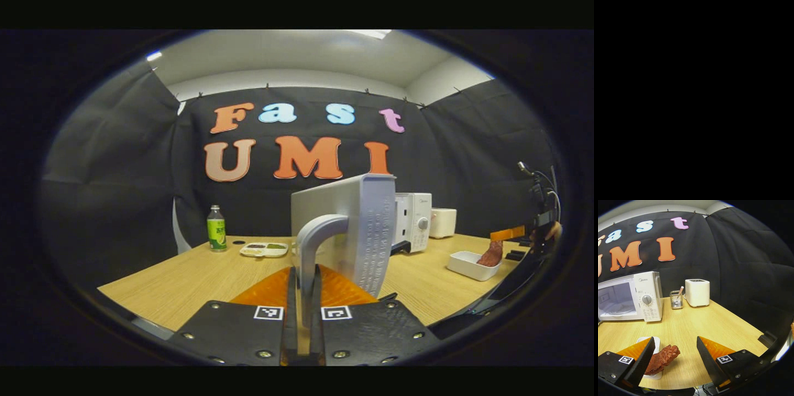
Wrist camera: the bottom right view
> Of the white toaster at (697, 292) and the point at (669, 250), which is a longer way from the camera?
It would be the point at (669, 250).
> Of the point at (726, 304) and the point at (691, 280), which is a longer way from the camera?
It would be the point at (726, 304).
> Of the point at (711, 332) and the point at (721, 270), which is a longer way from the camera?
It would be the point at (721, 270).
> Of the point at (734, 246) and the point at (717, 294), which is a longer way from the camera?
It would be the point at (717, 294).
> What distance is there between the white toaster at (697, 292) and the point at (721, 270)? Give it in cm.
About 51.7 centimeters.
